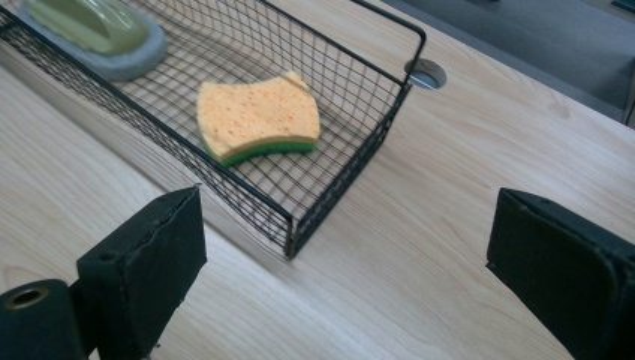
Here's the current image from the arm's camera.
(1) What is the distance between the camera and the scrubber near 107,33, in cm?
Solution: 29.0
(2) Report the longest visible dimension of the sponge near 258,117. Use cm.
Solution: 9.7
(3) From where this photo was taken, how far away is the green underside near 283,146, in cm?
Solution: 27.7
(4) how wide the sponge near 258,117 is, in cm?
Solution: 6.3
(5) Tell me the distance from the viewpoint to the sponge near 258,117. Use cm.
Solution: 27.1
